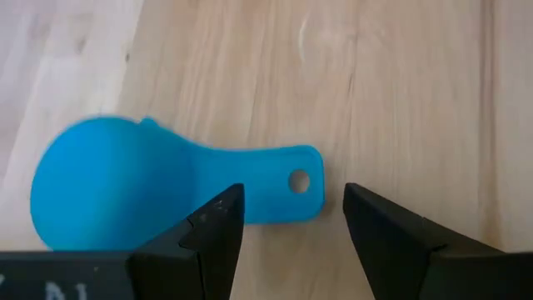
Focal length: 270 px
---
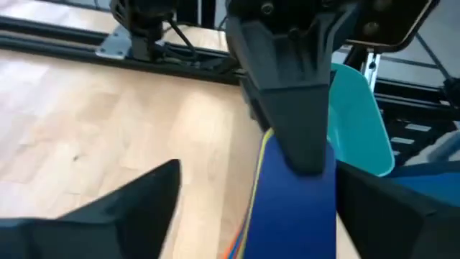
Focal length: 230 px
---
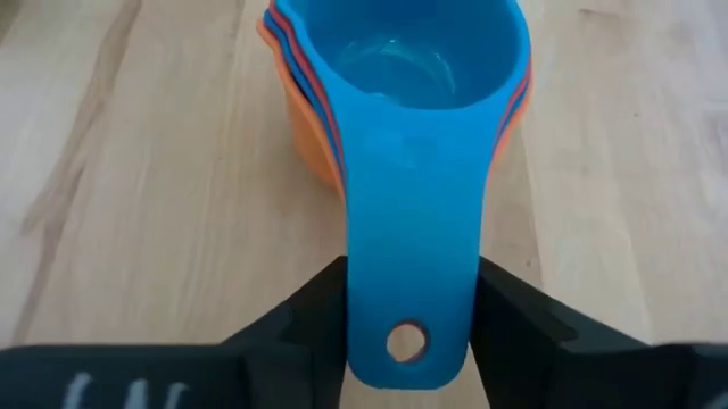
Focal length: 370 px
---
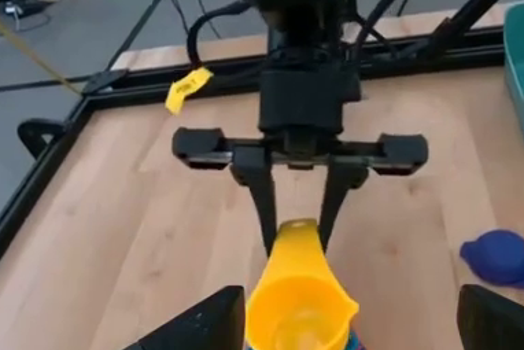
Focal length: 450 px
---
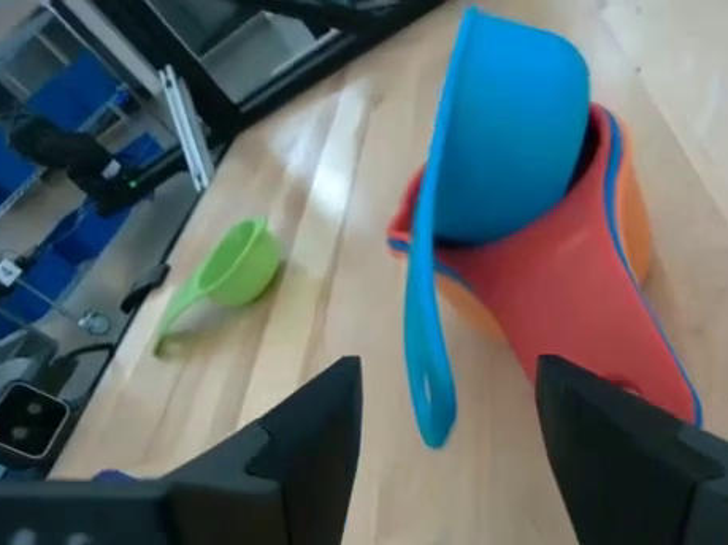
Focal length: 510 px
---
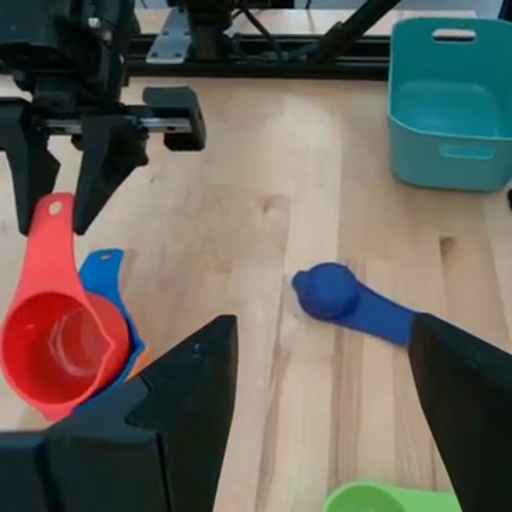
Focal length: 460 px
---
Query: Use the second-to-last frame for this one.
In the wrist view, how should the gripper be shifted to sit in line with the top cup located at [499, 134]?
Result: Right 1.6 centimeters; up 4.6 centimeters
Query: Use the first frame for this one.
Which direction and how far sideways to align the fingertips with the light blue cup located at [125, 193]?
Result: Left 6.8 centimeters
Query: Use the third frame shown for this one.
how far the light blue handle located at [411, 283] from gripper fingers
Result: 2.3 centimeters
